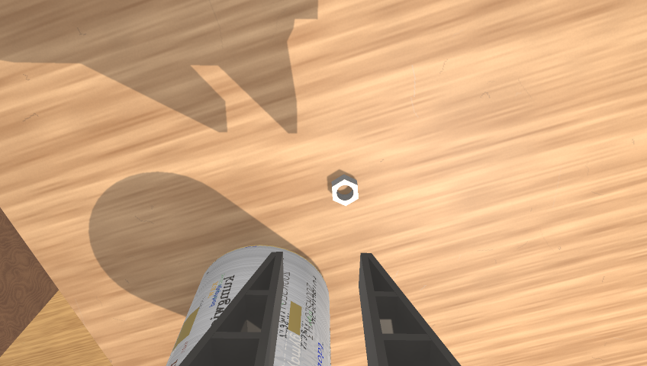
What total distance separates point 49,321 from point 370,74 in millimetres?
1166

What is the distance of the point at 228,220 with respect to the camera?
227 mm

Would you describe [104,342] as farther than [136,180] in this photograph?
Yes

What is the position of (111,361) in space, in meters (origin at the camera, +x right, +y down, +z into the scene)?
(-0.134, 0.112, 0.269)

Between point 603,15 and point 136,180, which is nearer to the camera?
point 603,15

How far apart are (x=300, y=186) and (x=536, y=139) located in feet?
0.390

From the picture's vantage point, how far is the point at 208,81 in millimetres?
197

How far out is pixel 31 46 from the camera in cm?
19.0

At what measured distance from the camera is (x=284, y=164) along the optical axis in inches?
8.41

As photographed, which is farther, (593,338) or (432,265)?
(593,338)

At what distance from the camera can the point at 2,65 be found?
19.3 cm

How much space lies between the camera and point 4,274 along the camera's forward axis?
59.1 cm

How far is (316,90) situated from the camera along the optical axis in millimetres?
198

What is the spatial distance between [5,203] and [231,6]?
15.8 cm

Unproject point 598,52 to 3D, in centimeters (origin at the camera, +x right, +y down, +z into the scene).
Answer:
(12.3, -5.9, 19.2)

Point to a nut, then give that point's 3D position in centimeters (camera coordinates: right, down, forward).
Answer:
[345, 197], at (1.1, 0.8, 21.7)

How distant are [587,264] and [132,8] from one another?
0.871ft

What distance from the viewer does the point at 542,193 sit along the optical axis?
22.1 cm
